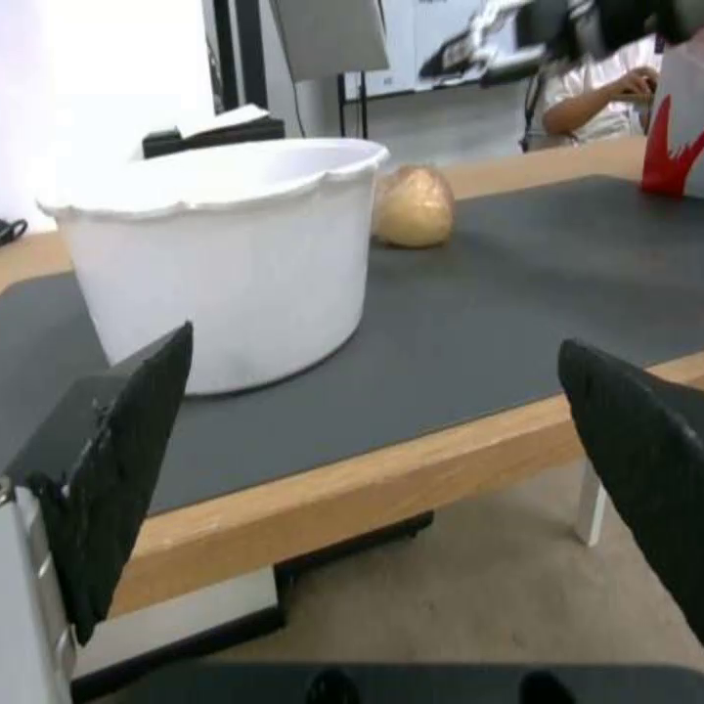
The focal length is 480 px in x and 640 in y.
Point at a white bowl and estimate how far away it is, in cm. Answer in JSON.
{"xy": [241, 241], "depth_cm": 26.4}
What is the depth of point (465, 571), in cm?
121.9
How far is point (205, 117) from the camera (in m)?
0.795
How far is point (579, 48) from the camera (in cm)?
38.9
